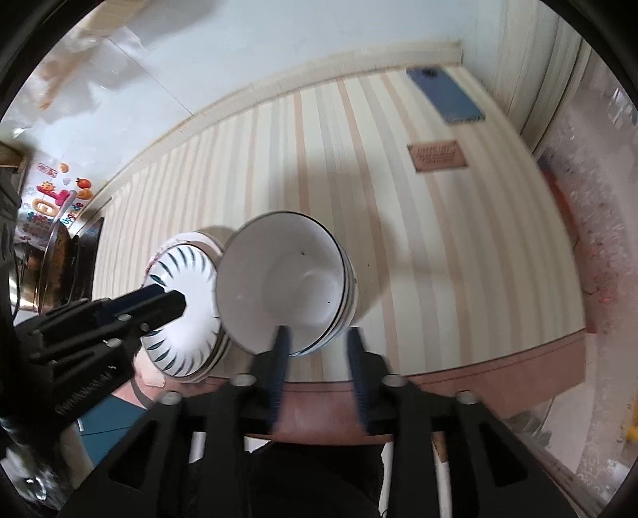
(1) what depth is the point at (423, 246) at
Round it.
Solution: 24 cm
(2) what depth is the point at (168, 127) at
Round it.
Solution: 40 cm
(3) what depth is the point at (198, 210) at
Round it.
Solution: 36 cm
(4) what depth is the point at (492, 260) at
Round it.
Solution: 21 cm
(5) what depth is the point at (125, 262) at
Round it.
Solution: 42 cm
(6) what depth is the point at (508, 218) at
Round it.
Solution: 22 cm
